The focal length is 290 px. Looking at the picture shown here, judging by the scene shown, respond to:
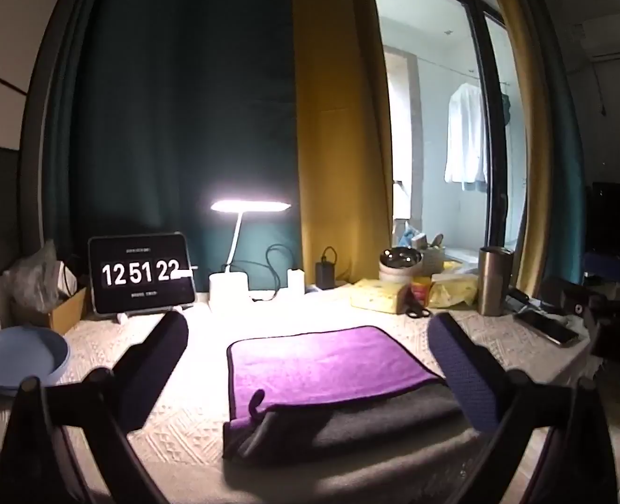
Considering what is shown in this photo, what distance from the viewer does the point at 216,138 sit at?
624 millimetres

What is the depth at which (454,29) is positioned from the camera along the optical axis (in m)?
1.97

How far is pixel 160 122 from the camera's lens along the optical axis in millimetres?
583

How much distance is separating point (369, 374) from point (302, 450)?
0.19 m

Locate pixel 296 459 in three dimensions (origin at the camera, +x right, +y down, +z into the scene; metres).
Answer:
(-0.013, 0.213, 0.238)

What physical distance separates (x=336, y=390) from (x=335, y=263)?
17.90 inches

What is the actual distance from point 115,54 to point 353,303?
0.88 m

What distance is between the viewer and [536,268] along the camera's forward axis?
985 mm

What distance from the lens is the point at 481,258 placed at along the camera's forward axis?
566 mm

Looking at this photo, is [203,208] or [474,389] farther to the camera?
[203,208]

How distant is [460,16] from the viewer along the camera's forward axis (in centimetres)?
176.0

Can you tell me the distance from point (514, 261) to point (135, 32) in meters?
1.66

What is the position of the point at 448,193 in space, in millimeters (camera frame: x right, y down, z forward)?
(1345, -550, 2524)

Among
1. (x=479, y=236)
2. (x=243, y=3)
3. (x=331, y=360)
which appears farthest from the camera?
(x=479, y=236)

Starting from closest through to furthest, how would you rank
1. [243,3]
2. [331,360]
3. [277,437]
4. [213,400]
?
[277,437] → [213,400] → [331,360] → [243,3]

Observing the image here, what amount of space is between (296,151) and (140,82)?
0.45 m

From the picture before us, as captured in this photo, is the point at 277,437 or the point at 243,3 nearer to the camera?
the point at 277,437

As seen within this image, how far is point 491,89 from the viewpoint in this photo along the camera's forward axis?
101.8cm

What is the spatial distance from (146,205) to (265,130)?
346 mm

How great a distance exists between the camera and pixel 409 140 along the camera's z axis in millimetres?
2385

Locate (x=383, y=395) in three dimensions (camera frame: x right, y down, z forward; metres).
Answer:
(0.093, 0.184, 0.327)

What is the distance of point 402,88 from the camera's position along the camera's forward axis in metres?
2.28
